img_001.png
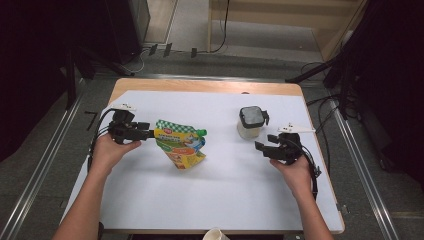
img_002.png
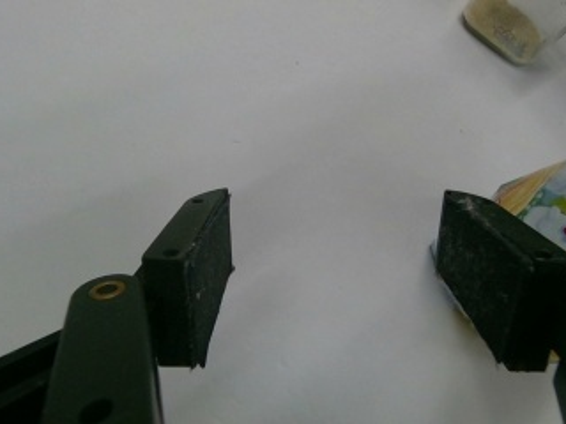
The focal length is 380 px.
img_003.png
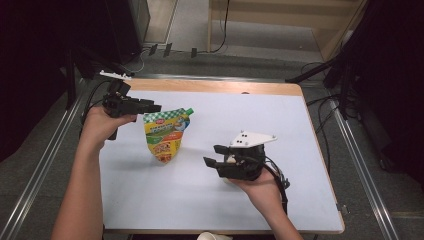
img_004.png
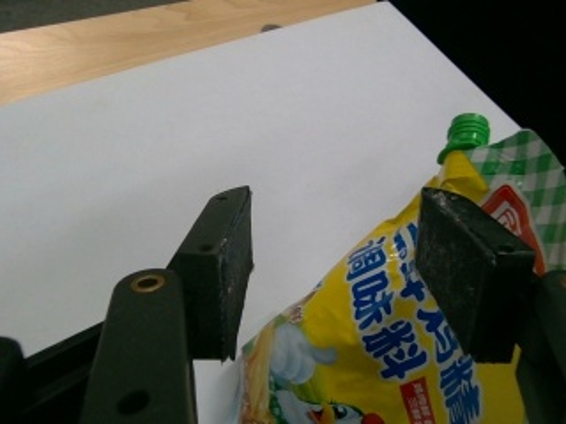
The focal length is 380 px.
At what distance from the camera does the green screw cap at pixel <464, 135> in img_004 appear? It's 151 millimeters away.
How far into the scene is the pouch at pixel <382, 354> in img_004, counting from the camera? Around 148 millimeters.
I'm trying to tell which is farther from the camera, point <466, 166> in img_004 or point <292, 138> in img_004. Point <292, 138> in img_004 sits farther back.
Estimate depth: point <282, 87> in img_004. The depth is 389 millimeters.
